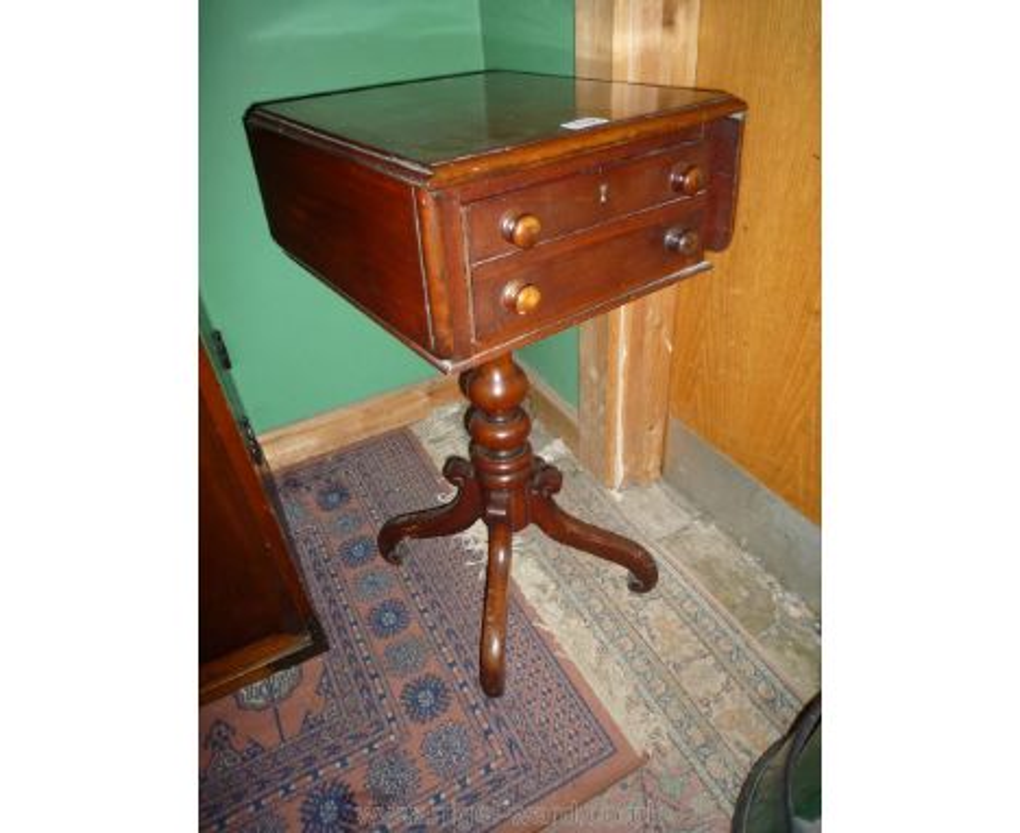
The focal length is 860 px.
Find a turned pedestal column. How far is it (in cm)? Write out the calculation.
Pixel: (506, 502)
Opposite edges: (480, 367), (502, 690)
Size in the image = √((502 − 480)² + (690 − 367)²) = 324 px
True size ≈ 50.3 cm
Depth = focal length × true size ÷ size in the image = 860 × 50.3 ÷ 324 = 133.5 cm
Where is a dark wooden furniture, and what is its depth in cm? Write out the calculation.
Pixel: (498, 251)
Opposite edges: (493, 73), (502, 687)
Size in the image = √((502 − 493)² + (687 − 73)²) = 614 px
True size ≈ 70.9 cm
Depth = focal length × true size ÷ size in the image = 860 × 70.9 ÷ 614 = 99.3 cm
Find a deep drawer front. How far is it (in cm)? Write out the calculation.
Pixel: (583, 201)
Opposite edges: (469, 236), (707, 162)
Size in the image = √((707 − 469)² + (236 − 162)²) = 249 px
True size ≈ 28.1 cm
Depth = focal length × true size ÷ size in the image = 860 × 28.1 ÷ 249 = 97.1 cm
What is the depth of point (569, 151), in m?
0.917
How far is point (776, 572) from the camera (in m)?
1.465
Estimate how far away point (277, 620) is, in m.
1.356
